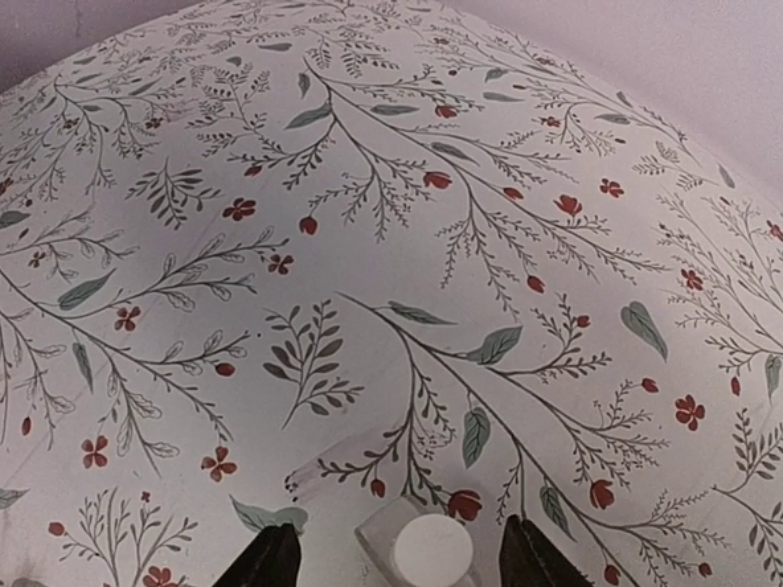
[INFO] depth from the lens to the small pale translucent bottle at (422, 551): 3.1 in.
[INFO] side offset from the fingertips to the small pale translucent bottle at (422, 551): 0.2 in right.
